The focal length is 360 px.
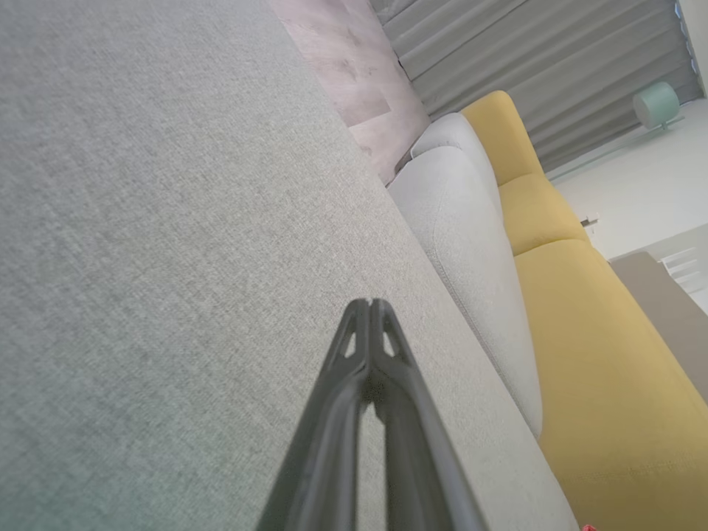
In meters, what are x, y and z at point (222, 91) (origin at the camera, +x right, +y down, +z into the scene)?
(-0.075, -0.099, 0.210)

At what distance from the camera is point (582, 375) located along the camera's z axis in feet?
2.920

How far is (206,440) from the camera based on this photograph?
0.400ft

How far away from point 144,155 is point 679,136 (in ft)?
11.440

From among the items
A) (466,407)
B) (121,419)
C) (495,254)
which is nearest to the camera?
(121,419)

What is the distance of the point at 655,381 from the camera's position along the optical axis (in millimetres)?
778

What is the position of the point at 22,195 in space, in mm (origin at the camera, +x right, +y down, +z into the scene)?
(-99, -21, 108)

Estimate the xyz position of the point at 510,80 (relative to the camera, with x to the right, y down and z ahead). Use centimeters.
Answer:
(135.3, -159.8, 310.7)

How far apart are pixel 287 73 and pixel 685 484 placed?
37.79 inches

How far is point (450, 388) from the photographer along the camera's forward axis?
0.291 m

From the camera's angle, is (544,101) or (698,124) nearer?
(698,124)

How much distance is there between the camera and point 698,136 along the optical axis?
230.9cm

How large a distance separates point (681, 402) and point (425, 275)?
77.4 centimetres

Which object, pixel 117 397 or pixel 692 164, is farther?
pixel 692 164

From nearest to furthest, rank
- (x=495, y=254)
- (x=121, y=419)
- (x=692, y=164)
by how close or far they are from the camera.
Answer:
(x=121, y=419) < (x=495, y=254) < (x=692, y=164)

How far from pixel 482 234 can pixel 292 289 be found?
0.809 meters

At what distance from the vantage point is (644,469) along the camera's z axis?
0.652 meters

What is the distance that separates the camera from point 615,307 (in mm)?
1054

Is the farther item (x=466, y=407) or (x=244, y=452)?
(x=466, y=407)

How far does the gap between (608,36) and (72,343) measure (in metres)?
3.878

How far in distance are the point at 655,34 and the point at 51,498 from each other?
4035 millimetres

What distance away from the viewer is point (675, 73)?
2768 mm

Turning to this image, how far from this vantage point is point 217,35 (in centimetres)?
23.5
